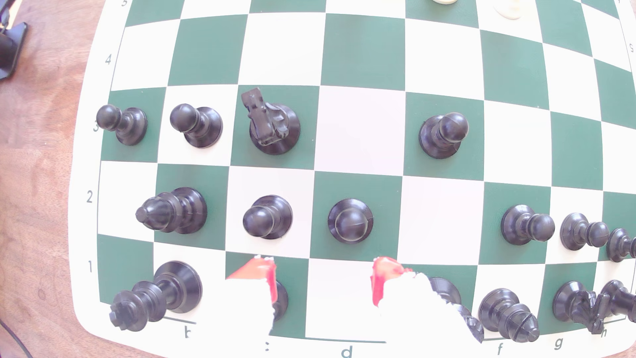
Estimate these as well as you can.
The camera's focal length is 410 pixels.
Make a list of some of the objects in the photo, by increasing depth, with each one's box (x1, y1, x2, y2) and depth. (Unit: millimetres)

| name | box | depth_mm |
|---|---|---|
| black chess pawn | [328, 198, 373, 244] | 143 |
| black chess pawn | [243, 195, 293, 239] | 143 |
| black chess pawn | [241, 88, 300, 155] | 145 |
| black chess pawn | [600, 280, 636, 323] | 147 |
| black chess pawn | [135, 187, 207, 234] | 151 |
| black chess pawn | [478, 288, 540, 343] | 154 |
| black chess pawn | [419, 112, 469, 159] | 156 |
| black chess pawn | [553, 281, 610, 334] | 159 |
| black chess pawn | [560, 213, 610, 251] | 160 |
| black chess pawn | [501, 205, 555, 245] | 160 |
| black chess pawn | [170, 104, 223, 148] | 160 |
| black chess pawn | [606, 228, 636, 262] | 161 |
| green and white chessboard | [69, 0, 636, 358] | 161 |
| black chess pawn | [109, 261, 202, 331] | 161 |
| black chess pawn | [96, 104, 148, 146] | 163 |
| black chess pawn | [273, 280, 289, 322] | 169 |

